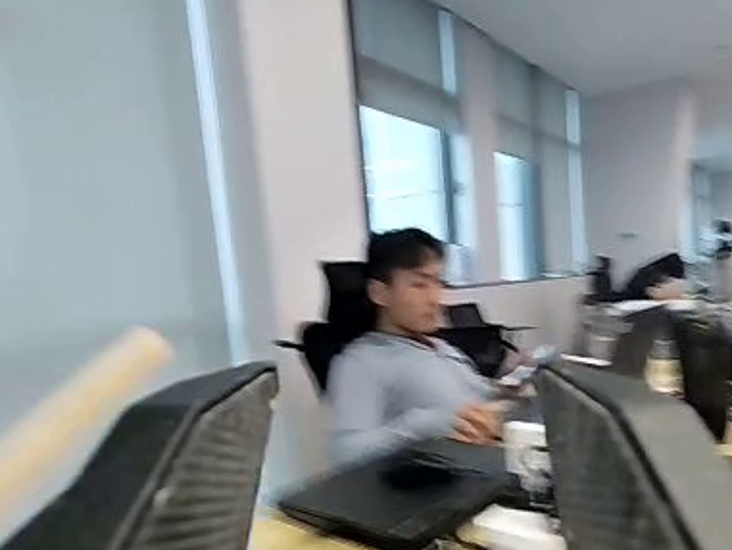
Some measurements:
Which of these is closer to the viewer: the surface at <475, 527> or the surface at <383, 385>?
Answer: The surface at <475, 527>.
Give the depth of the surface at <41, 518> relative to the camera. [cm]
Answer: Roughly 6.1 cm.
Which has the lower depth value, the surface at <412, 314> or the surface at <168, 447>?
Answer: The surface at <168, 447>.
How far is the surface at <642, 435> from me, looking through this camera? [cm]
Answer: Roughly 6.3 cm.
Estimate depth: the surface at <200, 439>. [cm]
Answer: Roughly 7.2 cm.
